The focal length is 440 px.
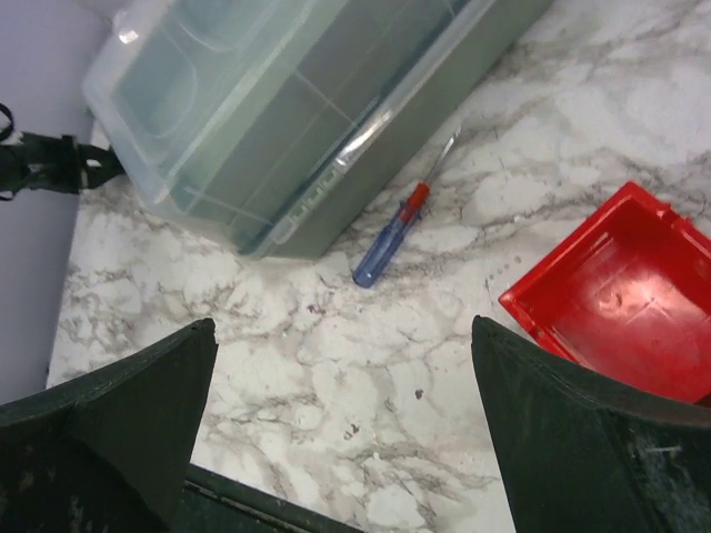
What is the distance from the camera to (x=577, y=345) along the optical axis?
13.99 inches

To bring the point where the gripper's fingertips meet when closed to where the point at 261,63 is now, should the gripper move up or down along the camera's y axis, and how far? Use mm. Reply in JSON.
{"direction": "up", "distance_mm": 155}

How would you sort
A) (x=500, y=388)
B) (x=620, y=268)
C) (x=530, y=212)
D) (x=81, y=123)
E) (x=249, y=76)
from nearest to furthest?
1. (x=500, y=388)
2. (x=249, y=76)
3. (x=620, y=268)
4. (x=530, y=212)
5. (x=81, y=123)

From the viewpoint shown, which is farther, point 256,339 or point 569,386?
point 256,339

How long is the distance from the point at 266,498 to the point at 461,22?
1.649ft

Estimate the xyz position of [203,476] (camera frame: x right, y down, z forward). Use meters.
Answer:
(-0.190, 0.254, 0.529)

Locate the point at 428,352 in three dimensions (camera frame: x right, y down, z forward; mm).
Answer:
(66, 79, 416)

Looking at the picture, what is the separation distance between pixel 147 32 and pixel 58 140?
0.31 m

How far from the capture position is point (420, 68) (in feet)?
1.11

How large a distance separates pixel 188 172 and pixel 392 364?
0.843 ft

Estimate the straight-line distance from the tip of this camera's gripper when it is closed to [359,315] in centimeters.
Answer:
30.9

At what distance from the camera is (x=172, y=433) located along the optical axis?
11.4 cm

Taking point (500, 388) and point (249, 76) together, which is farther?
point (249, 76)

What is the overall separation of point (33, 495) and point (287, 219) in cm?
31.9

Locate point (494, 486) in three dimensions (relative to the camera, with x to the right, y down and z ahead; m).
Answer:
(0.117, 0.187, 0.371)

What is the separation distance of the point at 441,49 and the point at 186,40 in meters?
0.20

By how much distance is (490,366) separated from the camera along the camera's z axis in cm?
12.7

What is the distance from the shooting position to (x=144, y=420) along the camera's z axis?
0.10 m

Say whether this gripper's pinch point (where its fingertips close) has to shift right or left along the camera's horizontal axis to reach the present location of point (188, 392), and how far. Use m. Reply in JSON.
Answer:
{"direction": "left", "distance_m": 0.043}

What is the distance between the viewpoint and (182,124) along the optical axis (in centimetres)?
30.7

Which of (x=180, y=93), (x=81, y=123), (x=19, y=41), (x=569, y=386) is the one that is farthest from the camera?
(x=81, y=123)

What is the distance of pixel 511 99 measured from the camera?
413 millimetres

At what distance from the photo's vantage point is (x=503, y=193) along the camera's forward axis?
404 mm

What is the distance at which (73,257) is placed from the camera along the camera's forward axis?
0.74 meters

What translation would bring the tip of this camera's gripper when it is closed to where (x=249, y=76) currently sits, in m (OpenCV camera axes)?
(-0.067, -0.148, 0.138)

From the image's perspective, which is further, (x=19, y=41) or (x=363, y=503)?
(x=19, y=41)

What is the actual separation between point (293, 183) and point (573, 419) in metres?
0.31
